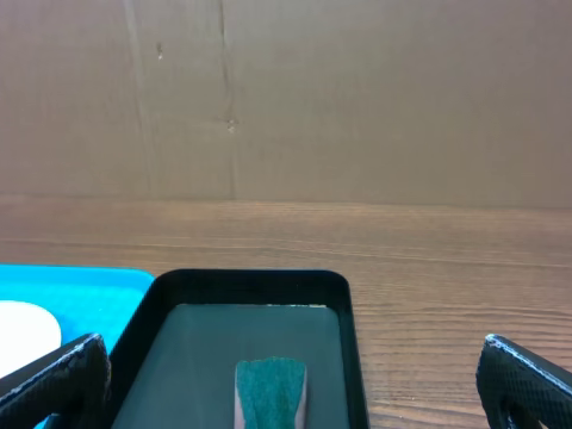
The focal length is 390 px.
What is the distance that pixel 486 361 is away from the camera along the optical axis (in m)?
0.091

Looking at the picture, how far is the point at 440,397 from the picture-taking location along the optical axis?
11.59 inches

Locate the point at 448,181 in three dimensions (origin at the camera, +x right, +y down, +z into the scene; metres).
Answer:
(0.256, -0.052, 0.602)

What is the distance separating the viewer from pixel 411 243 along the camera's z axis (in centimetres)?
50.7

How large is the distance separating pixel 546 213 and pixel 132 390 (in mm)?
601

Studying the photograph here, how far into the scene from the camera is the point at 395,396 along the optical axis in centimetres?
29.7

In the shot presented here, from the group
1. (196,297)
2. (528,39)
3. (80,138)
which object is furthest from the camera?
(80,138)

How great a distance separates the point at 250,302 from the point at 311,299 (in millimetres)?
62

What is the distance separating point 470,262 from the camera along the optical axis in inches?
18.17

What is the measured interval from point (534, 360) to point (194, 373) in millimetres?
290

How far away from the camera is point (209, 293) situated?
39.2cm

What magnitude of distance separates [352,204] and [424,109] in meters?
0.181

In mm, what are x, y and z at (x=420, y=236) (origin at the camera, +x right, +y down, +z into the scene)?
(183, 30, 523)

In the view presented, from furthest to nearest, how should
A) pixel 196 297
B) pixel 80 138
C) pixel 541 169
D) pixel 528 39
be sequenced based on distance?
1. pixel 80 138
2. pixel 541 169
3. pixel 528 39
4. pixel 196 297

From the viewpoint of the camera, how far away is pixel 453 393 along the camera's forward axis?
0.297 m

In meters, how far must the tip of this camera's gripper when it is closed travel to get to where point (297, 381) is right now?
0.201

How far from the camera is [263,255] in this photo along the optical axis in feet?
1.614

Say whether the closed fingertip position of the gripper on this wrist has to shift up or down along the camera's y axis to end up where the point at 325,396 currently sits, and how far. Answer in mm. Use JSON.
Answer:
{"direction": "down", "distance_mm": 104}

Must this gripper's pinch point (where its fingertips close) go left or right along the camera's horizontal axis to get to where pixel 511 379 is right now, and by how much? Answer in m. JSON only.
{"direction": "right", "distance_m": 0.047}

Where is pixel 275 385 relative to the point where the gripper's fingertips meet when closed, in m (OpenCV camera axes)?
(-0.008, 0.087, 0.179)

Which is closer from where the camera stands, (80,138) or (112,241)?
(112,241)

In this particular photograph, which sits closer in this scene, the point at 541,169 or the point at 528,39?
the point at 528,39

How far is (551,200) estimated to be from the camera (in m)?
0.597

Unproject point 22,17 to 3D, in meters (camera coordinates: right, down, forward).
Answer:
(-0.390, -0.292, 0.570)

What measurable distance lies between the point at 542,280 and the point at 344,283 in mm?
240

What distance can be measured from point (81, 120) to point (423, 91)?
53.6 cm

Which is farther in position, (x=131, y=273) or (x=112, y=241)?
(x=112, y=241)
